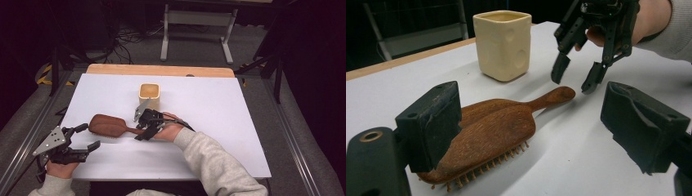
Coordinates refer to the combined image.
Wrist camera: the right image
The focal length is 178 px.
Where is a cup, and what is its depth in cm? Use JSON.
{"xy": [503, 43], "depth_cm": 28.4}
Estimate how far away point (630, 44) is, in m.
0.195
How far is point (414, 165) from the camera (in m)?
0.072
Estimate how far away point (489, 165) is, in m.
0.194
